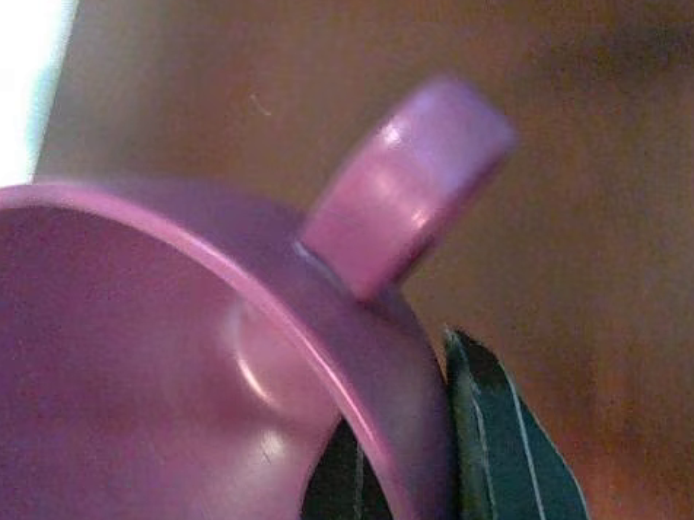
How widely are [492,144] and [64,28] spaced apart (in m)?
0.533

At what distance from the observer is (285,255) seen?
0.068m

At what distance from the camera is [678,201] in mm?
166

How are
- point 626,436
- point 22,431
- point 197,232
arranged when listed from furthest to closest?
point 626,436
point 22,431
point 197,232

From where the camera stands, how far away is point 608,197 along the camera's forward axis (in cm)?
17.7

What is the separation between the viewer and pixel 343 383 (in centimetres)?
6.0

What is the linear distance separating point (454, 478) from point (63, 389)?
2.94 inches

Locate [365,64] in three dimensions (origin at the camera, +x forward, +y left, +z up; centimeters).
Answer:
(24.4, -0.8, 7.9)

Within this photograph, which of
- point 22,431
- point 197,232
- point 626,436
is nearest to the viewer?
point 197,232

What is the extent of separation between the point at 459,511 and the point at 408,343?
0.86 inches

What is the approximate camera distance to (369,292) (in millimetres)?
71

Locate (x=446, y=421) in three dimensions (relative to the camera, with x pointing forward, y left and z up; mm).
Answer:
(78, -13, -22)

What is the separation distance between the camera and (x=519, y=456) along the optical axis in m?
0.071

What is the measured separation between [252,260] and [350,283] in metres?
0.013

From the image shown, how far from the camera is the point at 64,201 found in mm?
66

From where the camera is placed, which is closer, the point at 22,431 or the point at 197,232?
the point at 197,232

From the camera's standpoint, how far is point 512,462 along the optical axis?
71 millimetres

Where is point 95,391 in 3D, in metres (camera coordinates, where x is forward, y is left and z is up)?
(0.117, 0.049, -0.026)

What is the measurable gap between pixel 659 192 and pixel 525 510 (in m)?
0.134

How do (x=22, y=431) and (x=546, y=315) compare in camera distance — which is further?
(x=546, y=315)

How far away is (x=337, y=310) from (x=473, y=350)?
2.9 cm

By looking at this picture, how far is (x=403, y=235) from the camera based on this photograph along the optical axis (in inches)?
2.55

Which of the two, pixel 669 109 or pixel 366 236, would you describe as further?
pixel 669 109
